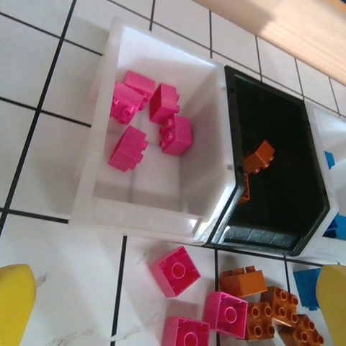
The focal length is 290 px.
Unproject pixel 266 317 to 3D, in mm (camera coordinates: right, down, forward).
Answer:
(91, 139, 272)

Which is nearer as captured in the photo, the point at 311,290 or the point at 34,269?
the point at 34,269

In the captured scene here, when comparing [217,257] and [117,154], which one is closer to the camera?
[117,154]

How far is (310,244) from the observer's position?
304 mm

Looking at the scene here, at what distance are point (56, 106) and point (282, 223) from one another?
0.899ft

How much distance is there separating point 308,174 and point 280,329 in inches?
6.55

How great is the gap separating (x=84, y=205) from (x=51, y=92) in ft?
0.456

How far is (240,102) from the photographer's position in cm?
33.9

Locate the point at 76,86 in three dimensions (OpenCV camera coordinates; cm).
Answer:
(-10.2, -9.0, 29.7)

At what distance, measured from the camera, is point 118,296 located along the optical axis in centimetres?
23.6

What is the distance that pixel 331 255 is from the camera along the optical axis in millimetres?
327

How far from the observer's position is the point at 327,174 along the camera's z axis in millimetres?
309

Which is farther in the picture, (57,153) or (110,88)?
(57,153)

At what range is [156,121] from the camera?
321 millimetres

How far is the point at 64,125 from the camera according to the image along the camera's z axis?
0.274 m

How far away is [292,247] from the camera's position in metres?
0.302

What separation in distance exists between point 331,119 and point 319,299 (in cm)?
33.6
